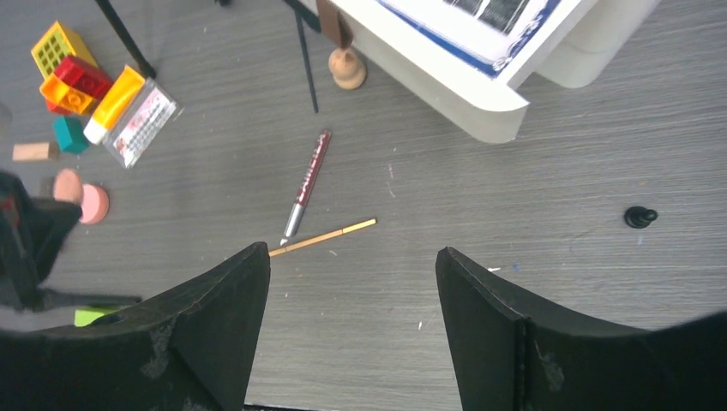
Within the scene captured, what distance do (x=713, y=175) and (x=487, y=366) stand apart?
0.39 m

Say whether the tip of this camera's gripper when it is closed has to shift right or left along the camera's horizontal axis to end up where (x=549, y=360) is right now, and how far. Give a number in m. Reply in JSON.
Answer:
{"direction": "right", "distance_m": 0.035}

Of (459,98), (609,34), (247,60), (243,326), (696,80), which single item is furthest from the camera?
(247,60)

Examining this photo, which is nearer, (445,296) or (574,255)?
(445,296)

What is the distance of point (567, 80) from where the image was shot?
0.36 metres

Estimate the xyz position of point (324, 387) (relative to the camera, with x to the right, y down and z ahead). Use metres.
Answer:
(-0.039, 0.199, 0.415)

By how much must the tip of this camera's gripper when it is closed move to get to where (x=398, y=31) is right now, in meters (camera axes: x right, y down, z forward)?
(0.024, -0.114, 0.049)

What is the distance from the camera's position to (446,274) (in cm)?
13.3

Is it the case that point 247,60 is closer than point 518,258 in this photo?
No

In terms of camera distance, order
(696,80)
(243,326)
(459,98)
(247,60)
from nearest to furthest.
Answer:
1. (243,326)
2. (459,98)
3. (696,80)
4. (247,60)

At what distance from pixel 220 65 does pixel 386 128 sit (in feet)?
0.82

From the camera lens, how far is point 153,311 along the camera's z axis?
81mm

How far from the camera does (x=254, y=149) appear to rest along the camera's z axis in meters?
0.47

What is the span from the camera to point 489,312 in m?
0.09

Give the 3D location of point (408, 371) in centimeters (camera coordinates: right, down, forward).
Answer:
(5.2, 17.1, 39.1)

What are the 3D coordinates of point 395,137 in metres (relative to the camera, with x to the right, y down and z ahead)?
(0.041, -0.083, 0.421)

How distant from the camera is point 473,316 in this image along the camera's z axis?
0.337 feet

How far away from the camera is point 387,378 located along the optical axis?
0.40 meters

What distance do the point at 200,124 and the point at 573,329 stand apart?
517 mm

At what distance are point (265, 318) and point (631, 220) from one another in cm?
39.9

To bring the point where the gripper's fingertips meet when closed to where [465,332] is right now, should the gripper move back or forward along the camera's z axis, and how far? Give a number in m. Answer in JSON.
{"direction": "back", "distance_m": 0.039}

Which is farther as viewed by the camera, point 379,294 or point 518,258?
point 379,294

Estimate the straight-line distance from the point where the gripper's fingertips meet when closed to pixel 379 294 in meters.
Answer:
0.27

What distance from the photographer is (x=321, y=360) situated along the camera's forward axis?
0.42m

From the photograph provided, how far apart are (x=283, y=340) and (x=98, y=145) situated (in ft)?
1.32

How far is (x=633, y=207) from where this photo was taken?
34.5cm

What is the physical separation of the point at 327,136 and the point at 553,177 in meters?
0.25
